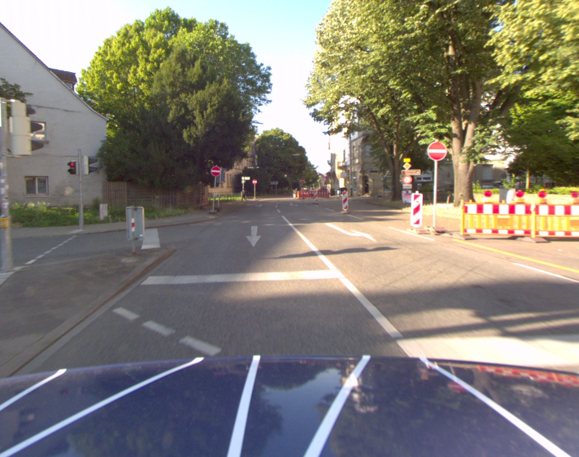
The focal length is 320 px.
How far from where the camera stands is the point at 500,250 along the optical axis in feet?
30.2

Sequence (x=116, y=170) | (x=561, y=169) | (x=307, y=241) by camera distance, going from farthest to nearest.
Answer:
(x=561, y=169) > (x=116, y=170) > (x=307, y=241)

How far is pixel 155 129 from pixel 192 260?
47.6 feet

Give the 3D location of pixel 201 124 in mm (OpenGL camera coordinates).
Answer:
(-5342, 6236, -18503)

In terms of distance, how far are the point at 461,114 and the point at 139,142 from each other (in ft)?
61.1

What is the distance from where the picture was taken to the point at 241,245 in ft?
31.6

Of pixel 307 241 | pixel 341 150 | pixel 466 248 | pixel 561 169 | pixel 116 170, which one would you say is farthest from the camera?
pixel 341 150

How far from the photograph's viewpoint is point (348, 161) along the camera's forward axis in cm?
5296

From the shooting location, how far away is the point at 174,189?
2037 cm

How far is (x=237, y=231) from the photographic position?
12.7 m

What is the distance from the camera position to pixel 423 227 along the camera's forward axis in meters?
13.6

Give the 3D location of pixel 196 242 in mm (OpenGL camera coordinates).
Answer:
(-3044, -427, -10334)

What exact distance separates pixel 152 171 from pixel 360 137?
110 ft

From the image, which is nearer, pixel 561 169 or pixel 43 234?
pixel 43 234

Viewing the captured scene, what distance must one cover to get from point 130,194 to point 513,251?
20561 millimetres

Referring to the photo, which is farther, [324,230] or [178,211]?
[178,211]

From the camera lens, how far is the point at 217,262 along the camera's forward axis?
743 cm

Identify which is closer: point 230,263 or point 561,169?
point 230,263

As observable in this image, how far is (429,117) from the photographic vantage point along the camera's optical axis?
18479mm

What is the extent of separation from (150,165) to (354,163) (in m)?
36.4

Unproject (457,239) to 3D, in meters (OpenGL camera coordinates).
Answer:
(4.71, -0.28, -9.88)

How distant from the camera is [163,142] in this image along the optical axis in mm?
19794

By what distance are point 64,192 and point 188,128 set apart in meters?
9.13
